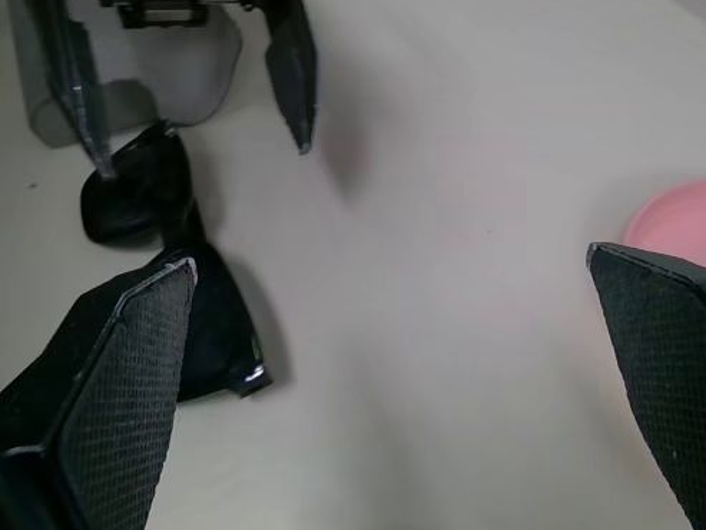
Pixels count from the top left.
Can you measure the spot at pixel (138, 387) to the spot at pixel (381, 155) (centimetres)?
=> 24.5 cm.
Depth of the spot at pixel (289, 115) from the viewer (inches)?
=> 9.3 in.
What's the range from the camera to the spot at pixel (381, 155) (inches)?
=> 11.9 in.
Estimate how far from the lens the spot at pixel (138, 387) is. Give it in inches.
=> 2.9 in.
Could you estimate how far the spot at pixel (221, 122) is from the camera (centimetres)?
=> 29.9 cm.
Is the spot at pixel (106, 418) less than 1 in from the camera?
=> No.
